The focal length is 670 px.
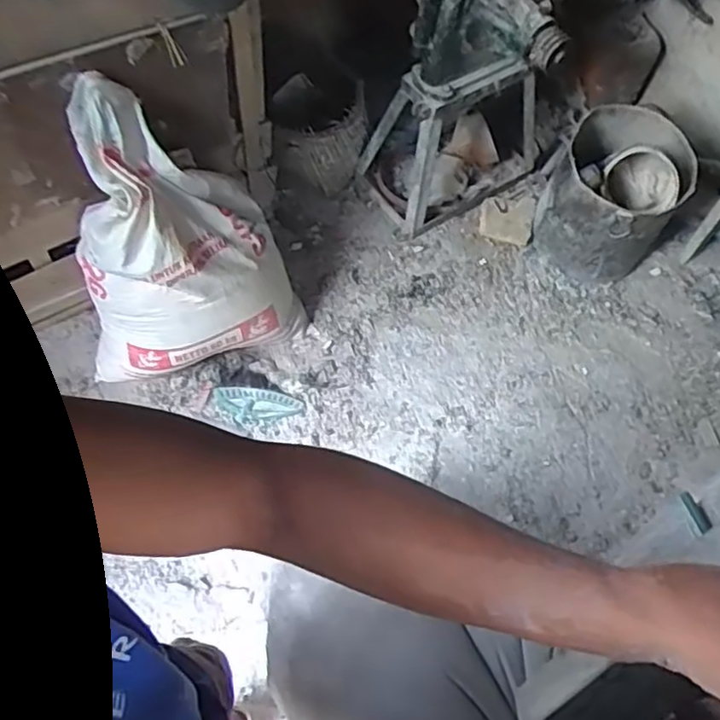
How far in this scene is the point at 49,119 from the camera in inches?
46.60

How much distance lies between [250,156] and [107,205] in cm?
45.7

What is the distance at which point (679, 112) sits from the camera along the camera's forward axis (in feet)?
6.697

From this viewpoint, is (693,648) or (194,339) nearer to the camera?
(693,648)

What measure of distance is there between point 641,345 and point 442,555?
1.609 metres

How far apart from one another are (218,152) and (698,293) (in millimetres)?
1352

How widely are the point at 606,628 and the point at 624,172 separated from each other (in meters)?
1.601

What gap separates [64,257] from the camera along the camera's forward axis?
4.622 feet

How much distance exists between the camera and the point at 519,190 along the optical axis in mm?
1951

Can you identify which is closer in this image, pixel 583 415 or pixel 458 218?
pixel 583 415

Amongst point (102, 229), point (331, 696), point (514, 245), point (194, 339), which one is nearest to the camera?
point (331, 696)

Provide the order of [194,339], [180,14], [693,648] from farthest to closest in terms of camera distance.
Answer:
[194,339] → [180,14] → [693,648]

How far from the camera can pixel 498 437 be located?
1.618m

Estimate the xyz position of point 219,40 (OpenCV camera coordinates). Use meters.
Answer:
(-0.261, -0.593, 1.243)

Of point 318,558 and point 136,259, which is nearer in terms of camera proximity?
point 318,558

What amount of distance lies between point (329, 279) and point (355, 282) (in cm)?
6.9

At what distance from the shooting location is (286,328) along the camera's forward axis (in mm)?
1615

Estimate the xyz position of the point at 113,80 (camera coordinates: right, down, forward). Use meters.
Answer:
(-0.430, -0.487, 1.166)

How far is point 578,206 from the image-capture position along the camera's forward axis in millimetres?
1675

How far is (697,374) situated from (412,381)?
2.472ft

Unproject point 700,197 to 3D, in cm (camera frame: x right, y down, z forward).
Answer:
(99.0, -47.2, 194.4)

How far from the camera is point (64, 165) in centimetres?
125.1

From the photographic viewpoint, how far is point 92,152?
119.6 centimetres
